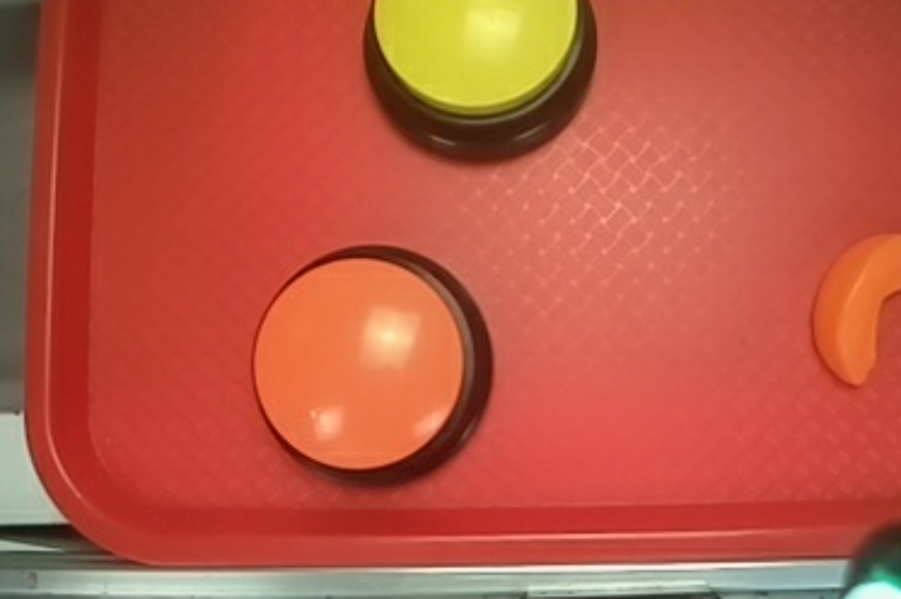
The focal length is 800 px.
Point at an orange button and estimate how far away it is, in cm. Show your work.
Pixel: (363, 361)
Endpoints: (254, 361), (486, 361)
Size in the image = 486 − 254 = 232 px
Actual size ≈ 7.8 cm
Depth = focal length × actual size ÷ size in the image = 800 × 7.8 ÷ 232 = 26.9 cm
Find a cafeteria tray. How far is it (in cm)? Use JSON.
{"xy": [83, 163], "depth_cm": 30.2}
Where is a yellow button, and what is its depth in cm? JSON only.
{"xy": [479, 20], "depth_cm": 27.1}
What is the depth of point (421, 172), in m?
0.30
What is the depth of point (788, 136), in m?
0.30
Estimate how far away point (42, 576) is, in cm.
29.6
